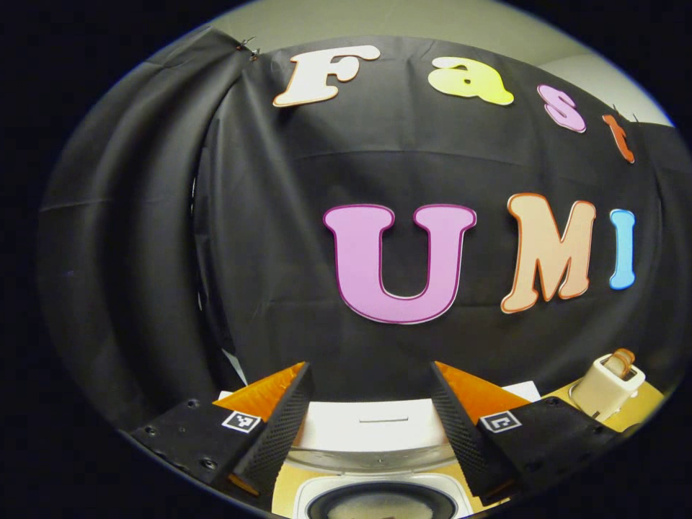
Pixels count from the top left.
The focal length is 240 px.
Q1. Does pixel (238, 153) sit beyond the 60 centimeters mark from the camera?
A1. no

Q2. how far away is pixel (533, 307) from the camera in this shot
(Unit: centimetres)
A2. 39.3 centimeters

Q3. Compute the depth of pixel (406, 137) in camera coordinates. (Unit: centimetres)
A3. 39.0 centimeters

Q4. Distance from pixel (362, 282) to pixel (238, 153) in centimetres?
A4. 41.5 centimeters

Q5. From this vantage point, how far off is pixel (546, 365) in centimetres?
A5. 40.1 centimeters

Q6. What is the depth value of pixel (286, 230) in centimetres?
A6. 44.8 centimeters

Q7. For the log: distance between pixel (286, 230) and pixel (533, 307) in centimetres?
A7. 58.6 centimeters

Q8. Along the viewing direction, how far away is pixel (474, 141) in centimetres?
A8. 36.0 centimeters

